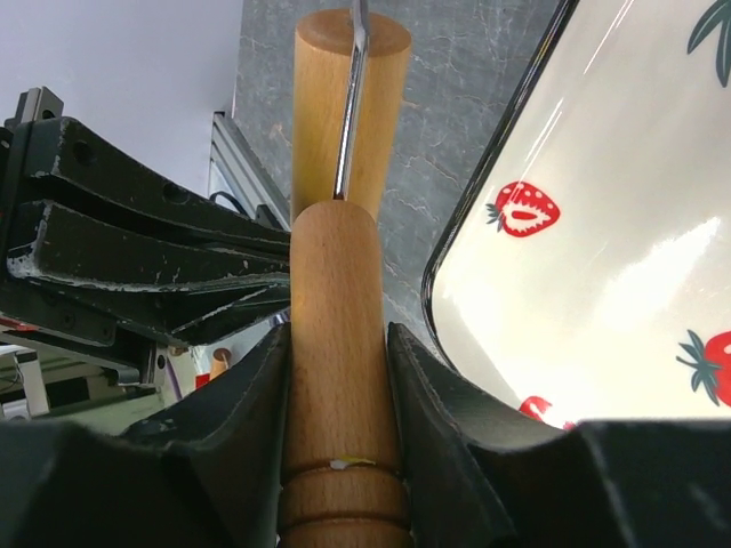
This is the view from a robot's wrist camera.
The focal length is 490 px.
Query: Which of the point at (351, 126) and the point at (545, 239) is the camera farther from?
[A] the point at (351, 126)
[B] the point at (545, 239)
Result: B
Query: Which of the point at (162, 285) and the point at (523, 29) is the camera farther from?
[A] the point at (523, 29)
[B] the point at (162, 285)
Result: A
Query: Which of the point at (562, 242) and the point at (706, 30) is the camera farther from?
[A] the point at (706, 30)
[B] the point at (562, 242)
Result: B
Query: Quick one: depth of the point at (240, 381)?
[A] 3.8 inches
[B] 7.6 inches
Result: A
